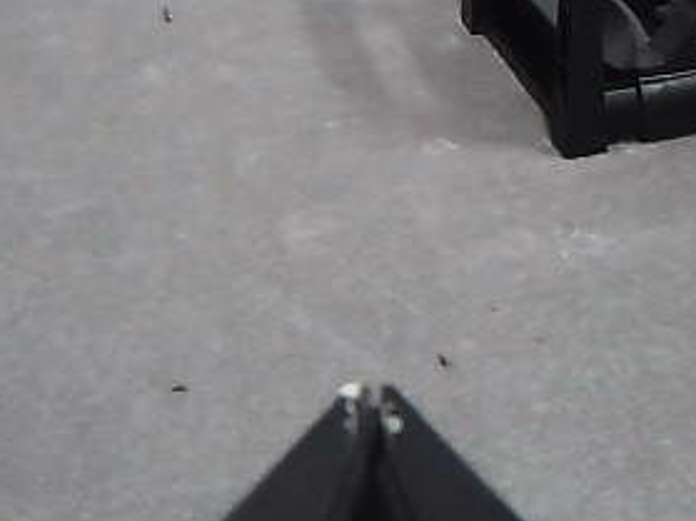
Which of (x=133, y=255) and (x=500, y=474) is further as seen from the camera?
(x=133, y=255)

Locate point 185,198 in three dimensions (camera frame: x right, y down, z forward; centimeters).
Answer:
(-5.5, -2.1, 38.2)

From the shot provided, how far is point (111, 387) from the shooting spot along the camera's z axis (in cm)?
31.0

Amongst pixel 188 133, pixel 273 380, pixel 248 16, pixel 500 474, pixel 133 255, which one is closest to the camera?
pixel 500 474

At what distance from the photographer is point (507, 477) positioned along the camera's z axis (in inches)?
10.99

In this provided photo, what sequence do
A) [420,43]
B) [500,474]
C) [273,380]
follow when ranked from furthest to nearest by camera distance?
[420,43], [273,380], [500,474]

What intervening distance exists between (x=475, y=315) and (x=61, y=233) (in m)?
0.138

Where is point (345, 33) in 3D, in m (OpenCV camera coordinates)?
(-0.001, -0.097, 0.478)

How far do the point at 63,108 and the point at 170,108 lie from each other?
0.042m

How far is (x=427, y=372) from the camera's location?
1.015ft

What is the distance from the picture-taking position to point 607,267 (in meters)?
0.342

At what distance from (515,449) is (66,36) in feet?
0.972

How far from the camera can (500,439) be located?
28.8cm

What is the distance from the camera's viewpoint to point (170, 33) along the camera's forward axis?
1.590 ft

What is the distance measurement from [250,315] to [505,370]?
0.248ft

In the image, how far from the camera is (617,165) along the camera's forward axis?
38.6cm

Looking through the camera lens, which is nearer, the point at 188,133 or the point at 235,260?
the point at 235,260

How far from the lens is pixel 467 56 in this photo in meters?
0.456

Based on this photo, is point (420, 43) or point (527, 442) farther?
point (420, 43)

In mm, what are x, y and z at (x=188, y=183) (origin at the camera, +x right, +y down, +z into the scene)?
(-55, -27, 389)

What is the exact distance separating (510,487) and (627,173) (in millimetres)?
146

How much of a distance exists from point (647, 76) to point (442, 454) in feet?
1.007

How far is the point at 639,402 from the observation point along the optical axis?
296 millimetres
